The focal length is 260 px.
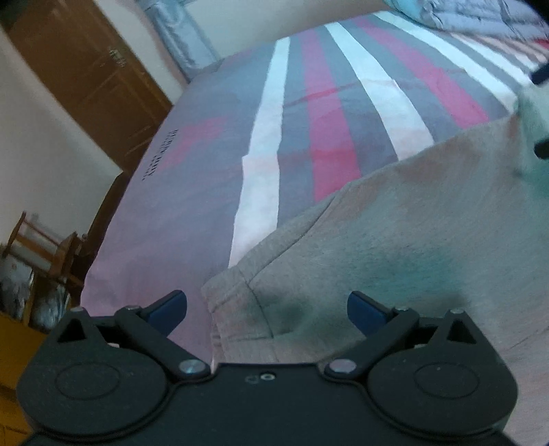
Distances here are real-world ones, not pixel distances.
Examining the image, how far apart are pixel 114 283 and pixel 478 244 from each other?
0.490 meters

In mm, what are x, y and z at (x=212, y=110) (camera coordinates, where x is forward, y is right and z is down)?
(586, -147, -318)

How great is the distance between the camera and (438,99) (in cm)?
28.5

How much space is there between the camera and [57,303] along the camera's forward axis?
118.8 centimetres

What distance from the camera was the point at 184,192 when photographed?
1.370ft

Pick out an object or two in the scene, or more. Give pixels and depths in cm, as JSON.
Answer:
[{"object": "striped bed", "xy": [292, 113], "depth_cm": 41.6}]

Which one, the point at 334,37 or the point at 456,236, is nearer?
the point at 456,236

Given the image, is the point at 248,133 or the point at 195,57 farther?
the point at 195,57

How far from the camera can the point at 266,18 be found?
1034mm

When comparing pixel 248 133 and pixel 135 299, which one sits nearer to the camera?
pixel 135 299

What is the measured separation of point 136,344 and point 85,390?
0.029 m

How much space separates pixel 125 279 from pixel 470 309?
1.458 feet

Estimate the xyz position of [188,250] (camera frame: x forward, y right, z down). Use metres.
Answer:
(0.333, -0.110, 0.020)

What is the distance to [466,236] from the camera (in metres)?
0.169

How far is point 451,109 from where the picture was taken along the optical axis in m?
0.265

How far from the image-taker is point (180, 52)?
3.618 ft

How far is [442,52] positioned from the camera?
34.8 centimetres

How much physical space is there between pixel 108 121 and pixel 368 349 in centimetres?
220.5
